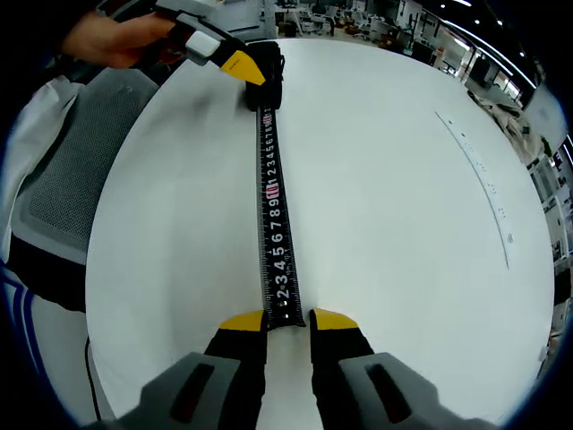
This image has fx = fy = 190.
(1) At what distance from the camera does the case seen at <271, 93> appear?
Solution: 18.6 cm
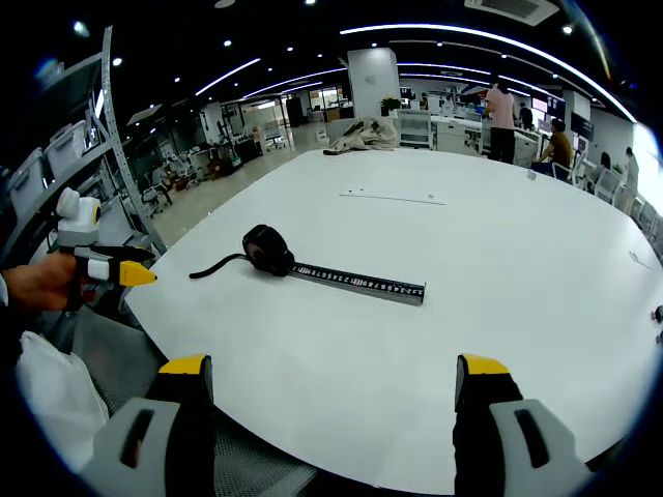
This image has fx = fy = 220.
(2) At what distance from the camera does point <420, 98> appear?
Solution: 448.1 cm
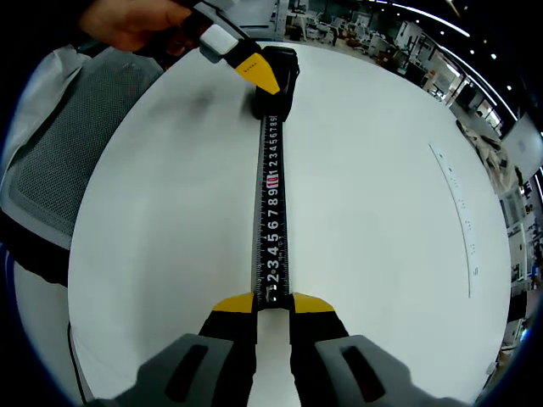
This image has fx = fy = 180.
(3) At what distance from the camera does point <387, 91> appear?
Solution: 31.2 cm
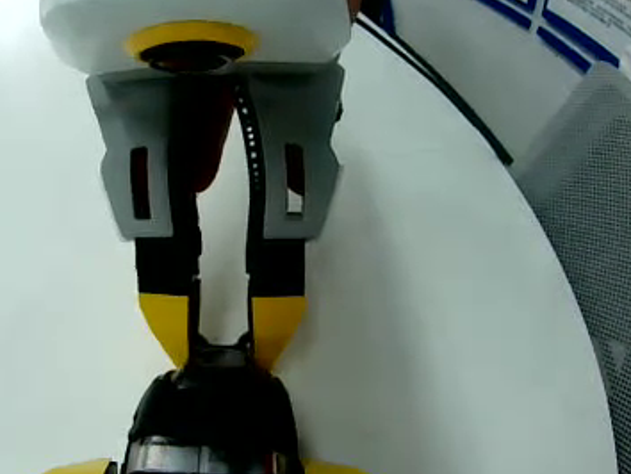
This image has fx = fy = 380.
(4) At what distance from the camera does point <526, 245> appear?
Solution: 26.5 cm
